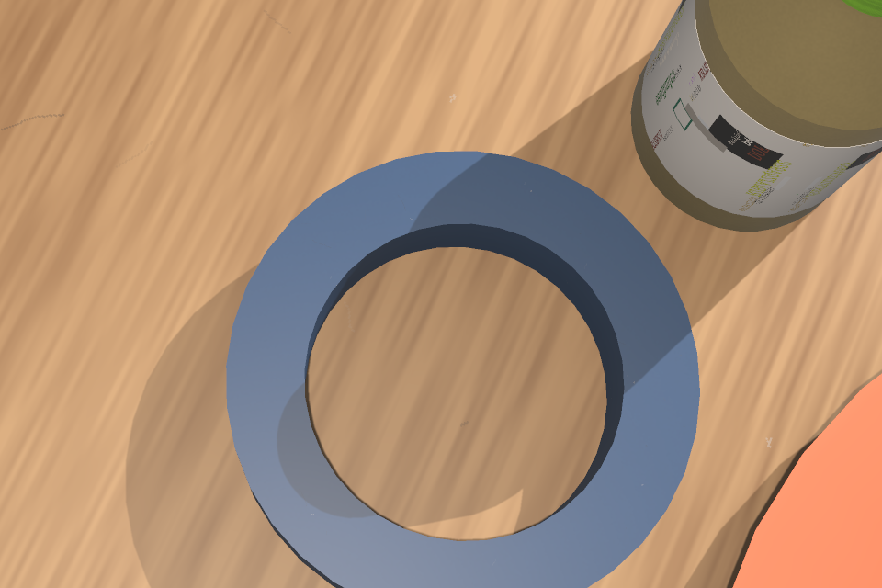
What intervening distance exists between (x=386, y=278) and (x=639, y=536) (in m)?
0.091

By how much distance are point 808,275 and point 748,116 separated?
3.33 inches

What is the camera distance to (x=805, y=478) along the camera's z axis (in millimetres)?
403

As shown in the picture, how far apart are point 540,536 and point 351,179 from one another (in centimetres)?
9.6

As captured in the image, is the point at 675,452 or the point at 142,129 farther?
the point at 142,129

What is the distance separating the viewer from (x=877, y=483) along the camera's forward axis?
16.12 inches

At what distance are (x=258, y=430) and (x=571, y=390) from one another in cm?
8.2

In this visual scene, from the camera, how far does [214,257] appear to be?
1.390ft

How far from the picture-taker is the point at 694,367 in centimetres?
40.3

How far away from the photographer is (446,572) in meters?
0.388

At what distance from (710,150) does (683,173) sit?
0.024m

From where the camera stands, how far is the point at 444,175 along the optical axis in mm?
408

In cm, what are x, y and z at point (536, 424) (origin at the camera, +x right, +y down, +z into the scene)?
(2.4, 3.3, 42.1)

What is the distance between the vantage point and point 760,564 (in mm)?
399

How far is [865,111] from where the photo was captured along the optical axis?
347 millimetres

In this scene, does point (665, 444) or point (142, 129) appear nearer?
point (665, 444)

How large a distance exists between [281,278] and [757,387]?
0.409 ft

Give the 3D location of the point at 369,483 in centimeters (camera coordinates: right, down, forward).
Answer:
(-1.8, 4.7, 41.5)

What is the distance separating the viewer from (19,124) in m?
0.427

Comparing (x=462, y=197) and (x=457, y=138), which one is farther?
(x=457, y=138)

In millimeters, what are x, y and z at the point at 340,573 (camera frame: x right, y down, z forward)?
(-23, 64, 386)
